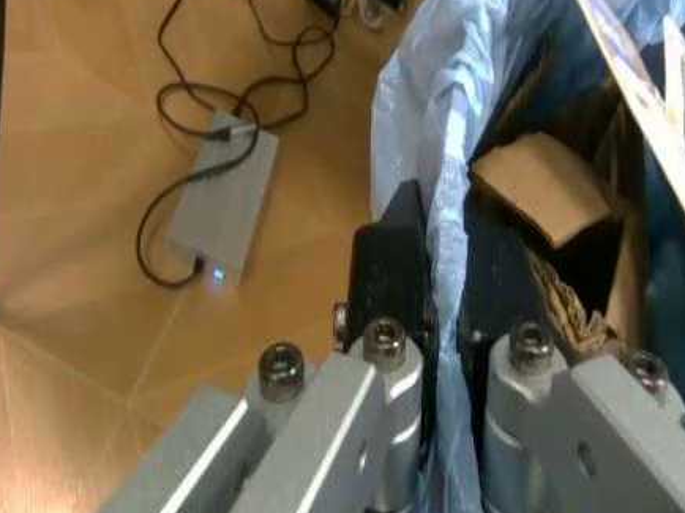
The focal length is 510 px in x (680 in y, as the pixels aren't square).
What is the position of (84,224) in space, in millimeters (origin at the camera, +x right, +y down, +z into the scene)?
(-429, -42, 895)

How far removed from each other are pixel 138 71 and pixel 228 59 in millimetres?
190

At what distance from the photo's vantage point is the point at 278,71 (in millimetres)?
1188

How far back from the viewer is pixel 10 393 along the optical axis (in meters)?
0.764

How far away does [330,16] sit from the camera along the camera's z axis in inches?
52.39

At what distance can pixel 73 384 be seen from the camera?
2.609ft

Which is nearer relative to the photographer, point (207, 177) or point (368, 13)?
point (207, 177)

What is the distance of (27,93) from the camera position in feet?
3.147

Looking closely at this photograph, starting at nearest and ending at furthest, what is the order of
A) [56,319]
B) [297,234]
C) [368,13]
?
[56,319] < [297,234] < [368,13]

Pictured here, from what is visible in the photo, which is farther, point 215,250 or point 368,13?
point 368,13

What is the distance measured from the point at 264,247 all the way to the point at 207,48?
0.397 m

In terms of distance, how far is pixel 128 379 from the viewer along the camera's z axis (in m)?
0.822

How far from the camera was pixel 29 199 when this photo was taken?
34.80 inches

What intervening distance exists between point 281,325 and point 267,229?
155mm

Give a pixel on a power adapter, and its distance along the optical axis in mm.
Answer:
(224, 201), 956 mm

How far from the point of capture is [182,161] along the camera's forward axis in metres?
1.003

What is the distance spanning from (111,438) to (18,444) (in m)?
0.112

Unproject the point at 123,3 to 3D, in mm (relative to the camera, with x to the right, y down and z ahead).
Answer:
(-467, -408, 1117)
